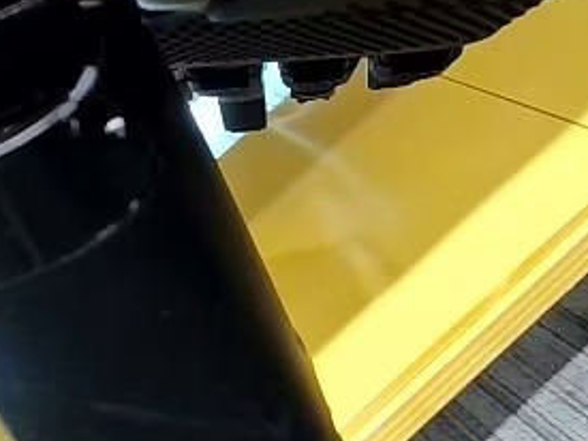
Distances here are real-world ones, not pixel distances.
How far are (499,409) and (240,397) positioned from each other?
62.8 cm

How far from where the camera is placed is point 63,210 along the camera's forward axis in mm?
58

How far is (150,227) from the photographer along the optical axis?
0.062m

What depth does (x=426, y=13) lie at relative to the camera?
0.238ft

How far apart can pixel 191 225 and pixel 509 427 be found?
2.076 ft

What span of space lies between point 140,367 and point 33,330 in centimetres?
1.1

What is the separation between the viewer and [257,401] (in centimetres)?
7.2

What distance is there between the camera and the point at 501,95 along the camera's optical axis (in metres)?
0.635

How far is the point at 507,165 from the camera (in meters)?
0.577

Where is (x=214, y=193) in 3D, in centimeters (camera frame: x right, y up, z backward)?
(-0.9, 0.3, -6.9)

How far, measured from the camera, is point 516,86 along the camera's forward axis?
0.635m

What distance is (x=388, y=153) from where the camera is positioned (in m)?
0.661

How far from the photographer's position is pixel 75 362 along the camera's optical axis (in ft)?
0.207

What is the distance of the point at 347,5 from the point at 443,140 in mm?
585

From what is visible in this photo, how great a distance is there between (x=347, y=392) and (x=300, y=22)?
45.9 centimetres

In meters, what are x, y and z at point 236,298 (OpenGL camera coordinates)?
(-0.006, -0.009, -0.070)

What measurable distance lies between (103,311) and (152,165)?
15 millimetres

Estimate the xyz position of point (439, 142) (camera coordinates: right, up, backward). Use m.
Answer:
(0.141, 0.077, -0.636)
